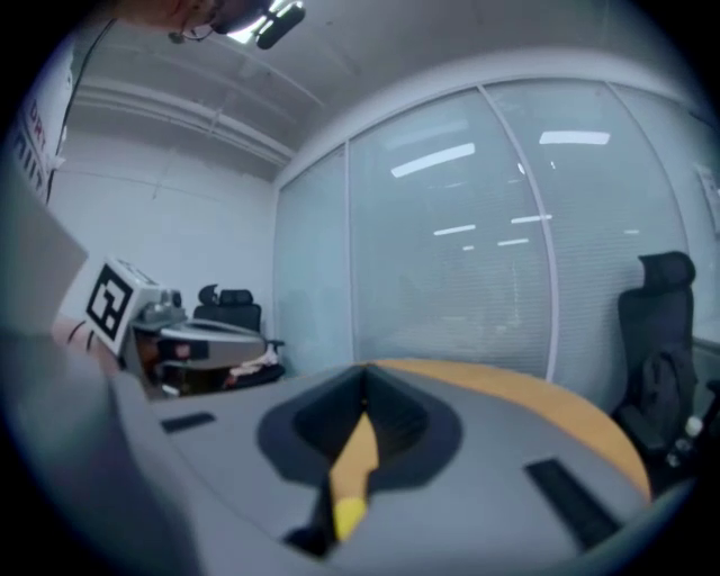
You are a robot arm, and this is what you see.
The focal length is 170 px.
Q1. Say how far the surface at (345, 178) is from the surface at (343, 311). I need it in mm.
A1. That's roughly 1006mm.

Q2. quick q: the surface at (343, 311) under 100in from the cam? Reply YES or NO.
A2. YES.

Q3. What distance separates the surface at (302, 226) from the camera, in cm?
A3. Roughly 149.9cm from the viewpoint.

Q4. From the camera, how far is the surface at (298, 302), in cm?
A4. The surface at (298, 302) sits about 147.5cm away.

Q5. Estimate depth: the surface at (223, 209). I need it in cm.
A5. I'd say 151.3cm.

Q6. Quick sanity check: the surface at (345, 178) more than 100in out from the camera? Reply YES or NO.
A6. NO.

